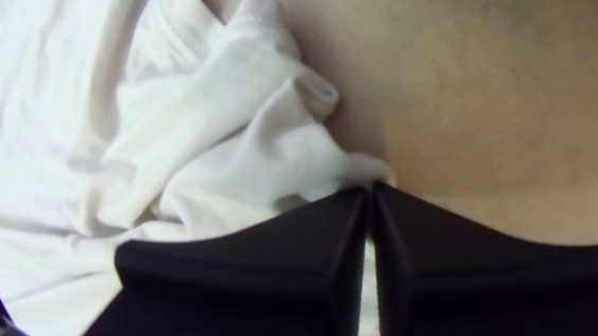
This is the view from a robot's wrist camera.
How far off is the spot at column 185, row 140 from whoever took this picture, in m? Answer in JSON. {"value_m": 0.139}
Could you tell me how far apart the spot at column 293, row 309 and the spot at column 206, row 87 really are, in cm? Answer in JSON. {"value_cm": 10.8}
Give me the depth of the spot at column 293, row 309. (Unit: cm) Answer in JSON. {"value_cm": 4.2}
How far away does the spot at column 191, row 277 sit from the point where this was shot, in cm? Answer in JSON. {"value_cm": 4.3}
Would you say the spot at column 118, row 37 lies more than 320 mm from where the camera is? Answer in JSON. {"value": false}
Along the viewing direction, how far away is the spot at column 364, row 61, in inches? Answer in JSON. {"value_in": 4.8}
